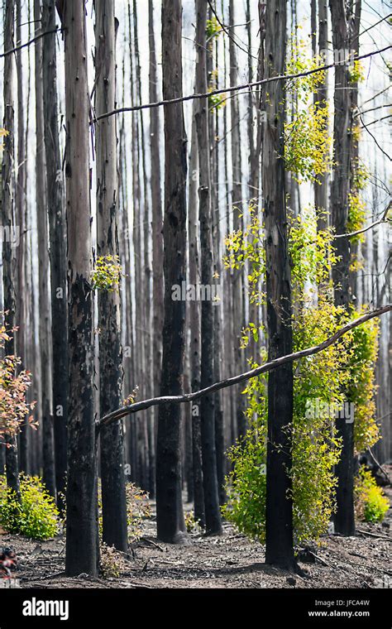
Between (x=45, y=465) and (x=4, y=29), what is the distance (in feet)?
28.0

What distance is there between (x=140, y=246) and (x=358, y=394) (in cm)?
1462

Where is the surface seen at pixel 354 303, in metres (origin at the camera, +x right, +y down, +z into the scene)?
(2.74, -0.19, 14.75)

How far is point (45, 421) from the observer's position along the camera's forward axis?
17609 millimetres

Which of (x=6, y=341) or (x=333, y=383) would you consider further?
(x=6, y=341)

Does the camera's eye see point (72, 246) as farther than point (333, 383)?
No

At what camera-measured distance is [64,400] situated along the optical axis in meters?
14.4

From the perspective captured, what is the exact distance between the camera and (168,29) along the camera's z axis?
1259 cm

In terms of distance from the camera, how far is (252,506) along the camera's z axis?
10.4m

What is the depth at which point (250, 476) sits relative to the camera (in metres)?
10.4

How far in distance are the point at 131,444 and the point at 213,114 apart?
14.9 metres

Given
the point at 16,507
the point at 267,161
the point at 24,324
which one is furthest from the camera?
the point at 24,324

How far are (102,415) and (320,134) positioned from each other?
4.39 m

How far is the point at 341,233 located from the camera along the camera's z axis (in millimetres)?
13586

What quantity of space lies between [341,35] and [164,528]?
8206mm

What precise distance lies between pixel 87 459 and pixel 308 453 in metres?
3.00

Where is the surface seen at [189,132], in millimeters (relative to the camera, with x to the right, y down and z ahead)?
(-199, -5836, 27406)

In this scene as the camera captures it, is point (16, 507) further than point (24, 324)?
No

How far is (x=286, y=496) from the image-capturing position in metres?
9.91

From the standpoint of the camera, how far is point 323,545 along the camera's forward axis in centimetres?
1099

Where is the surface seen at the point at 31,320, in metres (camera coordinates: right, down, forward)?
(-6.36, 0.24, 33.03)

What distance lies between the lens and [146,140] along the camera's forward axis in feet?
111

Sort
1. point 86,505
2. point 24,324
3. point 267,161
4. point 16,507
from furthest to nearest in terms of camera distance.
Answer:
point 24,324 → point 16,507 → point 267,161 → point 86,505
